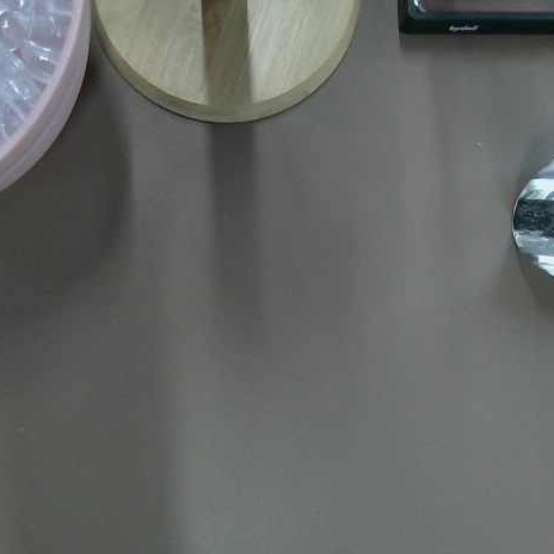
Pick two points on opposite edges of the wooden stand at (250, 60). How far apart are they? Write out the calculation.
True size ≈ 12.6 cm
Endpoints: (112, 60), (339, 60)
Apparent size = 339 − 112 = 227 px
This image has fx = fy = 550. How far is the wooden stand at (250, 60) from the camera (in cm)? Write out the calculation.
Depth = focal length × true size / apparent size = 550 × 12.6 / 227 = 30.5 cm
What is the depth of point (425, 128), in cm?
31.6
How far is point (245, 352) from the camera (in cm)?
30.7
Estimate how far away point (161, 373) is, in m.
0.304
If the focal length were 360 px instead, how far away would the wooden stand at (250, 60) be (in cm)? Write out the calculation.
Depth = focal length × true size / apparent size = 360 × 12.6 / 227 = 20.0 cm
